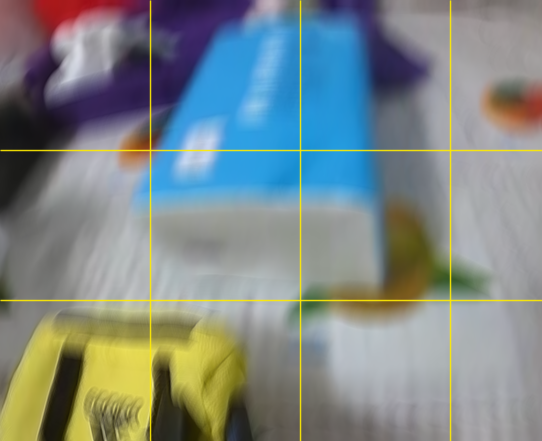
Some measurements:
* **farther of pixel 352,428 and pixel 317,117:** Pixel 317,117.
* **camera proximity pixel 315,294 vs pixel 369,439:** Pixel 369,439.
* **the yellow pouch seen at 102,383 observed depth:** 11 cm.
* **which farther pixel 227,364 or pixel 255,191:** Pixel 255,191.
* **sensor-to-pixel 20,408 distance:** 11 cm.
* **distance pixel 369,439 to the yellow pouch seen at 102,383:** 9 cm.
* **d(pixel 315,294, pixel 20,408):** 13 cm.
